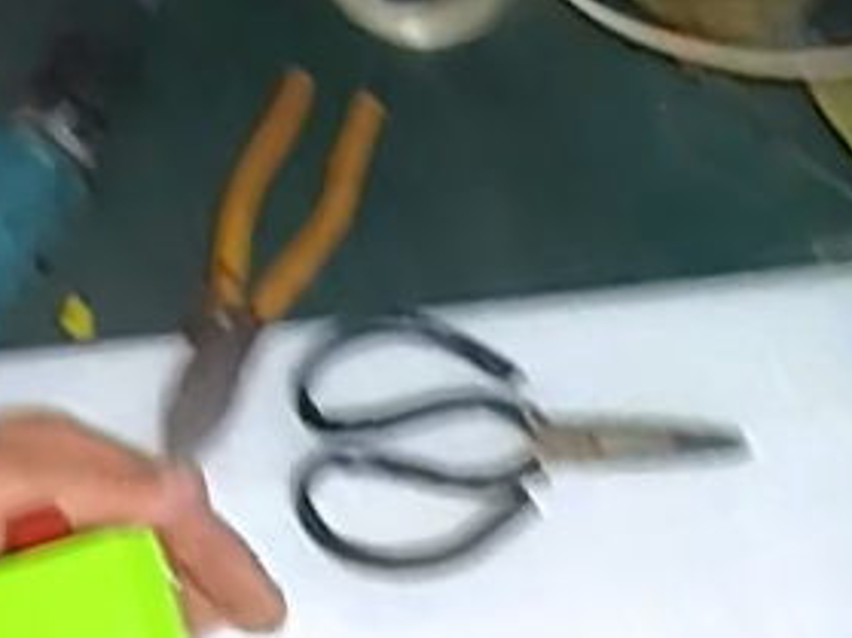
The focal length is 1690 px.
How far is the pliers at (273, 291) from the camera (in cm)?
75.5
